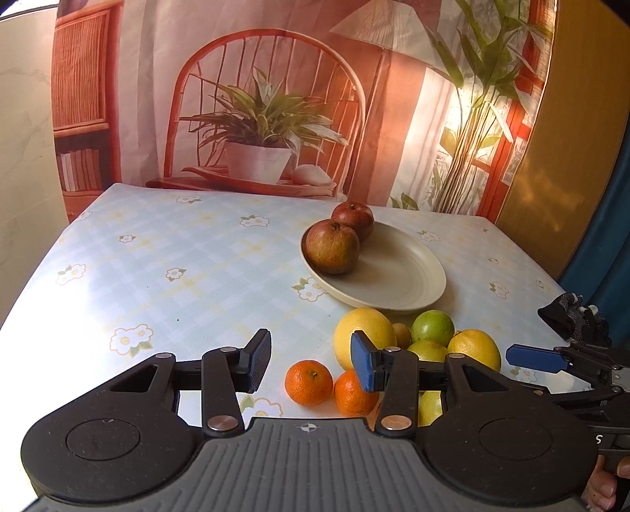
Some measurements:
Straight-line distance, point (279,384) to point (196,394)? Use metres. Just the number.
0.070
Is point (230,275) nearer to the point the photo was taken from than point (413,78)? Write 1 for yes and 0 for no.
1
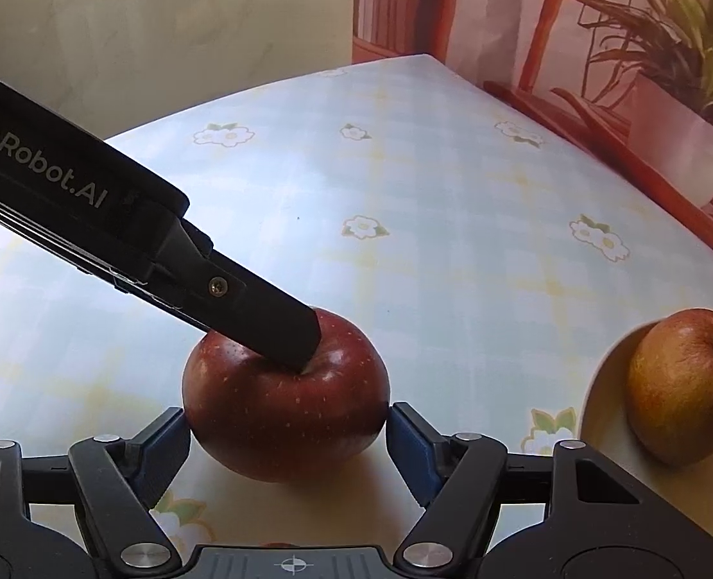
Straight-line distance, point (165,508) to point (504,482)? Use metres. Just the number.
0.130
Is point (504,482) nearer to the point the photo was taken from than point (513,153)? Write 1 for yes and 0 for no.
1
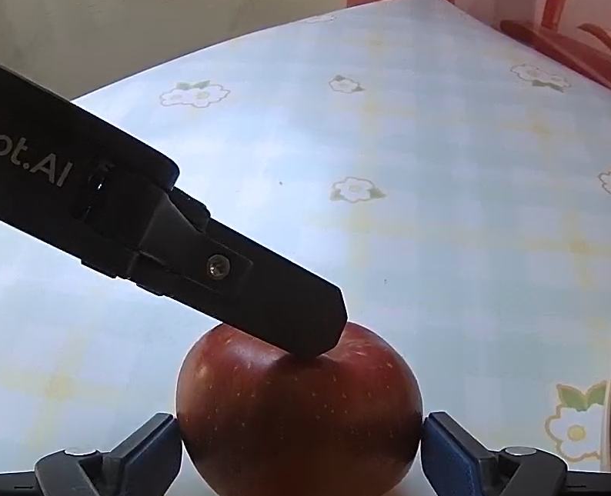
Straight-line distance, point (595,353) to point (306,145)? Use metres. Just the number.
0.188
Is point (9,133) nearer to the point the photo was taken from than point (306,145)? Write 1 for yes and 0 for no.
1
